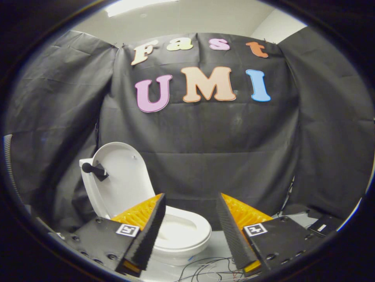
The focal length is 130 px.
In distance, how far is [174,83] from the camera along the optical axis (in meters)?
0.80

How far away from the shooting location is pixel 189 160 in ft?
2.75

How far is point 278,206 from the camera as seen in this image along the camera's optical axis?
2.414 feet

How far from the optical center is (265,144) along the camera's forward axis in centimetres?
77.7

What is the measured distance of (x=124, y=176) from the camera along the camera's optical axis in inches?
22.07

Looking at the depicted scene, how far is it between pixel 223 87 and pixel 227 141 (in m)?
0.41

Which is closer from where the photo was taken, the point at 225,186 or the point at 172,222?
the point at 172,222

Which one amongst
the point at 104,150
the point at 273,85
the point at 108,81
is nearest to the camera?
the point at 104,150

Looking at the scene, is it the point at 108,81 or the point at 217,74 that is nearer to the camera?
the point at 217,74

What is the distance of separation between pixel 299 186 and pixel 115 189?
4.106ft

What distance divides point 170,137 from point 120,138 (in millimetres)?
398

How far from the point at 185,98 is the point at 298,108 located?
2.974 feet

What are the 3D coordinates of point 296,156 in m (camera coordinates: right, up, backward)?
(0.842, -0.131, -0.725)

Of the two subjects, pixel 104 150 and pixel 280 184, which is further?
pixel 280 184

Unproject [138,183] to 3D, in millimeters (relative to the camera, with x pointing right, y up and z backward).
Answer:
(-272, -262, -630)

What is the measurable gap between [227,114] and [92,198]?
36.37 inches

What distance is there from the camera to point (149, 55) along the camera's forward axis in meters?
0.83

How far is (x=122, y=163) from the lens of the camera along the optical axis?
1.892ft

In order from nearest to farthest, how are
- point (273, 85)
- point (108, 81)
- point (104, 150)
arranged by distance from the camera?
1. point (104, 150)
2. point (273, 85)
3. point (108, 81)

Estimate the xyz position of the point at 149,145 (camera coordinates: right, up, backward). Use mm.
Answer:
(-267, -31, -870)

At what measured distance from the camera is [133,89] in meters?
0.88

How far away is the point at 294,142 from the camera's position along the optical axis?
0.72 m

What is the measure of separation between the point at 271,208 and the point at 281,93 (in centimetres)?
105.9
